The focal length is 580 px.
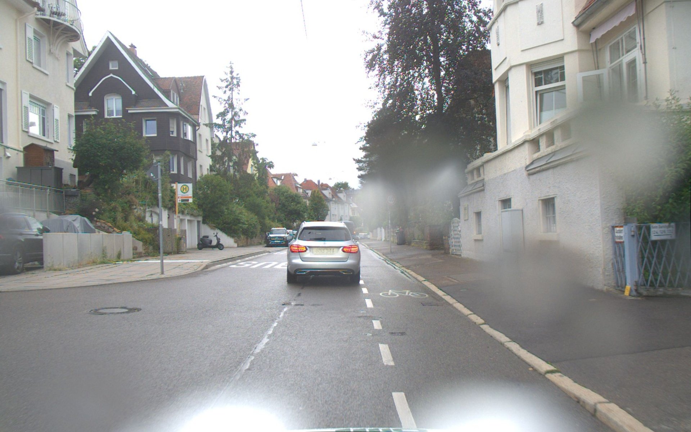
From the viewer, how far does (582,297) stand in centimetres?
912

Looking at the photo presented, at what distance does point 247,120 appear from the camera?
58.7m

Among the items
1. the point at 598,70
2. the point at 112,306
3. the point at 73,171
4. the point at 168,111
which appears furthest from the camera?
the point at 168,111

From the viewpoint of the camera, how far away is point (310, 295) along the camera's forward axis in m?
12.2

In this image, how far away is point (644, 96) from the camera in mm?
11629

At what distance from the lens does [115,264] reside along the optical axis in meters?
19.6

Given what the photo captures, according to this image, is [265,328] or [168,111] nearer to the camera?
[265,328]

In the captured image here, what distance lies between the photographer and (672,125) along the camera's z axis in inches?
380

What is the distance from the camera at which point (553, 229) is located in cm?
1237

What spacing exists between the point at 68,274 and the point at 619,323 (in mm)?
14286

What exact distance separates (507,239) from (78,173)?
24.6 meters

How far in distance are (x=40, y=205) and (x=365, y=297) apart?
677 inches

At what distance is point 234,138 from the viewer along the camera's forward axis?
184 feet

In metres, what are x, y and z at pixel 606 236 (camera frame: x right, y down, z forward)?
(4.25, 0.38, 9.67)

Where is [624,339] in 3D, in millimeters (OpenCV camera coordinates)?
(3042, 1344, 6465)

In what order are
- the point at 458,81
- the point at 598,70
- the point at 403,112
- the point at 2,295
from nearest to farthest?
1. the point at 2,295
2. the point at 598,70
3. the point at 458,81
4. the point at 403,112

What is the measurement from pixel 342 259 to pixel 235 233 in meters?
37.0

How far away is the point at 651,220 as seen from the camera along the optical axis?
9131 mm

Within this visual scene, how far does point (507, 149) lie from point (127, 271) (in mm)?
11286

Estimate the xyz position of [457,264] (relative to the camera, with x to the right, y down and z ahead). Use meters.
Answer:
(3.27, 1.52, 17.90)

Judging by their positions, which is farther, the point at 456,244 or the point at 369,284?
the point at 456,244

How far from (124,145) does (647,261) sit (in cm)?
2379

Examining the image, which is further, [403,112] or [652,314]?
[403,112]
